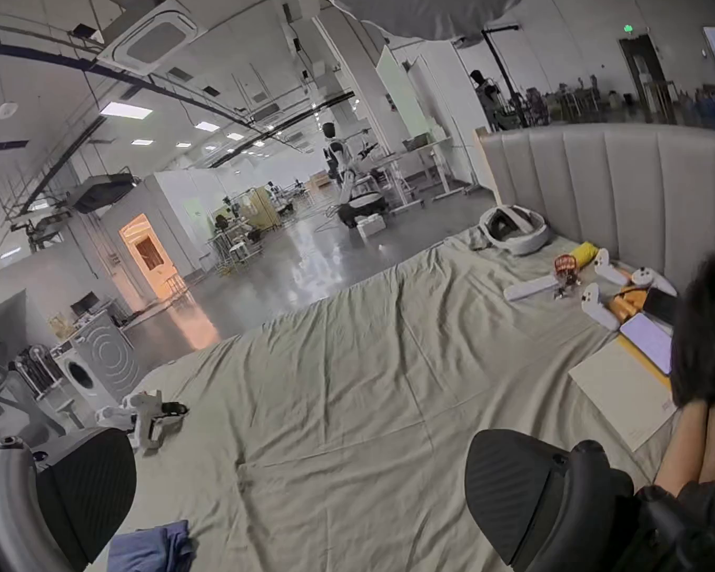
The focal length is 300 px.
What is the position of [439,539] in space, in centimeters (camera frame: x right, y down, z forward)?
(13.6, 34.9, 31.8)

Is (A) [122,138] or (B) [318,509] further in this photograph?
(A) [122,138]

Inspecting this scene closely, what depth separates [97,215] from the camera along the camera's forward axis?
224.04 inches

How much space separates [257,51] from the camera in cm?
587.7

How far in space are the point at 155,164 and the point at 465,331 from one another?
327.61 inches

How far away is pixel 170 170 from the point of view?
20.996 ft

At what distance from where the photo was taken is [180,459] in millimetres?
628

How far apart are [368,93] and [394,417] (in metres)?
6.13

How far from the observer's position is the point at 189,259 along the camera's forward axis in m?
6.56

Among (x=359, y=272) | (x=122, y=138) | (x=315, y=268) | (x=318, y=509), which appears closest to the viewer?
(x=318, y=509)

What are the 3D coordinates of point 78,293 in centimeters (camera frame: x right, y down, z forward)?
(-677.2, 13.4, 514.3)

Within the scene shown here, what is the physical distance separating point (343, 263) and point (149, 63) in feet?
11.29

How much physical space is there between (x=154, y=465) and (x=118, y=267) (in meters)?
7.84

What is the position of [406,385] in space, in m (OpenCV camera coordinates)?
(0.113, 0.215, 0.632)

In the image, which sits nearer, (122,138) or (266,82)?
(122,138)

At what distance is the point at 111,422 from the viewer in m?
0.69

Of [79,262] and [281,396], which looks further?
[79,262]

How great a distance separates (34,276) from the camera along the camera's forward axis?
4.01 metres

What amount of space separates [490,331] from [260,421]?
0.61 metres

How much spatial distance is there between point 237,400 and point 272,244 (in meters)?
5.68

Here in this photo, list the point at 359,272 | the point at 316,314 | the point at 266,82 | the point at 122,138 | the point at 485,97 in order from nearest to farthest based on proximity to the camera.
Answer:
the point at 316,314 < the point at 359,272 < the point at 485,97 < the point at 122,138 < the point at 266,82

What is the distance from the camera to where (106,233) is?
19.349 feet

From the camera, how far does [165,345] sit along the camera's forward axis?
341.5cm
